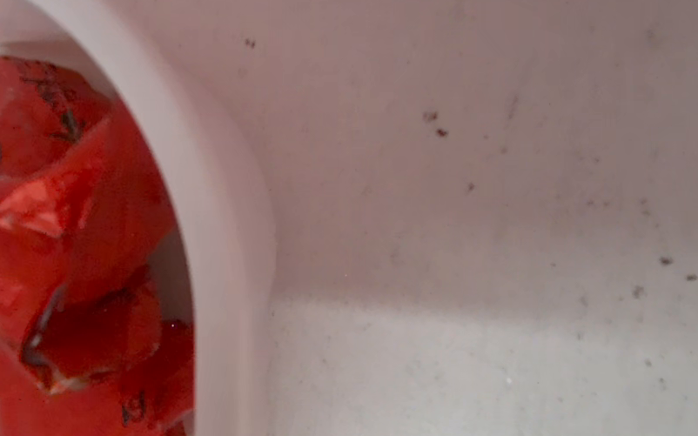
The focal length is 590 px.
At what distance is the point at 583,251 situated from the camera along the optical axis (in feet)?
0.42

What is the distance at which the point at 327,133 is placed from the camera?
13.0cm

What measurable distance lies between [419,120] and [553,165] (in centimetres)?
2.7

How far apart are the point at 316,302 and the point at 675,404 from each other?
0.07 m

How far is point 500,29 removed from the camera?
0.408ft

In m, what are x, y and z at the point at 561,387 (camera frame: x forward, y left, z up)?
(0.130, -0.042, -0.033)

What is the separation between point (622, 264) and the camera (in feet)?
0.41

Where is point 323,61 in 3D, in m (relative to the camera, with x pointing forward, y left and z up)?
(0.129, 0.007, 0.031)

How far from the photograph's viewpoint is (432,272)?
5.15 inches

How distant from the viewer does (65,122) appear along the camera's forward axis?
110mm

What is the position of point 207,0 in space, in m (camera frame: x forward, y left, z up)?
(0.131, 0.032, 0.045)

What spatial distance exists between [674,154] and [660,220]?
0.038 feet

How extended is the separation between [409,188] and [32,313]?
0.263ft

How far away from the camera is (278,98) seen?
5.16 inches

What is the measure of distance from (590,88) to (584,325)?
0.141ft

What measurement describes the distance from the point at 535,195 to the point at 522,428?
0.05 metres

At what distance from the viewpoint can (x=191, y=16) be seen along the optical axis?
131 mm

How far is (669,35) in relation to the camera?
0.12 m
